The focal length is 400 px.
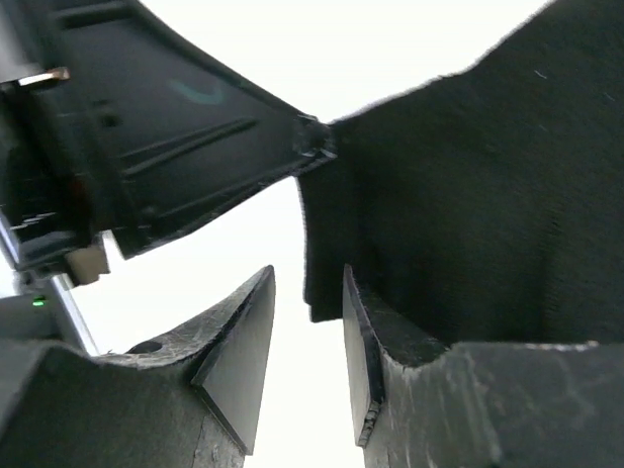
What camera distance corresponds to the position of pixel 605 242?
0.104 meters

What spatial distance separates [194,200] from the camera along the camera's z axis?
0.129 m

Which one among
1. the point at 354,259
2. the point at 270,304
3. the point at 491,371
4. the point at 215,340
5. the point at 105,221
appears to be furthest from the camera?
the point at 354,259

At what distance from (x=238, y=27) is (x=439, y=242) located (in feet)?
0.494

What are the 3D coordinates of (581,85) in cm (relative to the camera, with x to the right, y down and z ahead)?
(7.3, -4.0, 10.5)

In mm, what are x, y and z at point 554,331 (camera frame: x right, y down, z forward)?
(71, 28, 114)

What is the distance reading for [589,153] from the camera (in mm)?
105

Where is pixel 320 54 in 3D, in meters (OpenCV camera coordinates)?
(0.003, -0.076, 0.167)

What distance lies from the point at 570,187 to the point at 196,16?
0.699 feet

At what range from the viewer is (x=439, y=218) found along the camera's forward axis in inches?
5.38

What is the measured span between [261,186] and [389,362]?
0.094 meters

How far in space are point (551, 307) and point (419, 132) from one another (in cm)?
6.9

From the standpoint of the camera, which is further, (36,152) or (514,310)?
(514,310)

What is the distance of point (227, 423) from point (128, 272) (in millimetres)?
265

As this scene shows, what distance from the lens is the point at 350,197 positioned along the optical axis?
16.1cm

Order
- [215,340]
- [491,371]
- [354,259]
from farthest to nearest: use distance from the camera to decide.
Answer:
1. [354,259]
2. [215,340]
3. [491,371]

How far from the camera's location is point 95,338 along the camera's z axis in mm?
374

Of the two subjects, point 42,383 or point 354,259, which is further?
point 354,259

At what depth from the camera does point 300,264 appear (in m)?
0.185

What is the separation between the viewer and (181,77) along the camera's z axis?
118 millimetres

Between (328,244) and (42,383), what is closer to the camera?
(42,383)

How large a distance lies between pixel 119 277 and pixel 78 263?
0.257m

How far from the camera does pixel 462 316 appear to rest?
13.4cm
